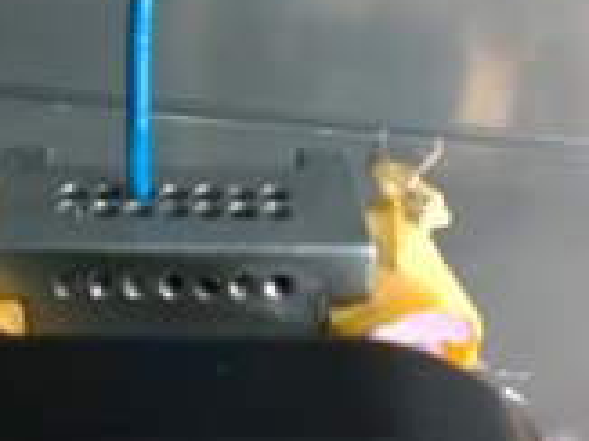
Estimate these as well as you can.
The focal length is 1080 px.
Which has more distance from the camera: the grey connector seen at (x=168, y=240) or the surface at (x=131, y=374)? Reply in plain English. Comparing the grey connector seen at (x=168, y=240) and the surface at (x=131, y=374), the more distant object is the grey connector seen at (x=168, y=240).
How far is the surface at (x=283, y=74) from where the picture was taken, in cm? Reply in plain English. From where the picture was taken, the surface at (x=283, y=74) is about 25.3 centimetres away.
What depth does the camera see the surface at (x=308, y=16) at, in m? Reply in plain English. From the lens, the surface at (x=308, y=16) is about 0.248 metres away.
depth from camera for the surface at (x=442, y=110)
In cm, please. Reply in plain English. Measured from the camera, the surface at (x=442, y=110) is 24.8 centimetres away.
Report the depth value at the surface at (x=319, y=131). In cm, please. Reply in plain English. Seen from the camera, the surface at (x=319, y=131) lies at a depth of 25.5 centimetres.
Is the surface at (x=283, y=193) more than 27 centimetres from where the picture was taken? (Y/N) N
